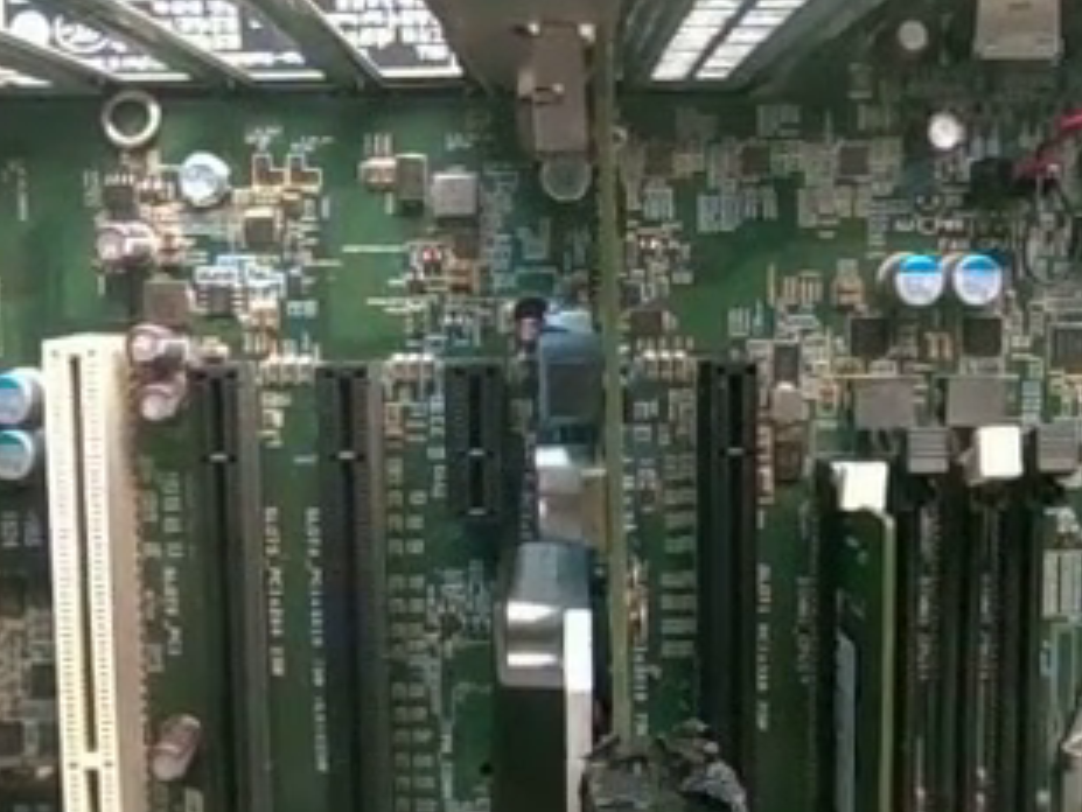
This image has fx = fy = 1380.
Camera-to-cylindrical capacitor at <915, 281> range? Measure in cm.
Around 21.8 centimeters
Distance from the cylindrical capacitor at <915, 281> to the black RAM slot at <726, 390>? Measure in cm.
Around 3.4 centimeters
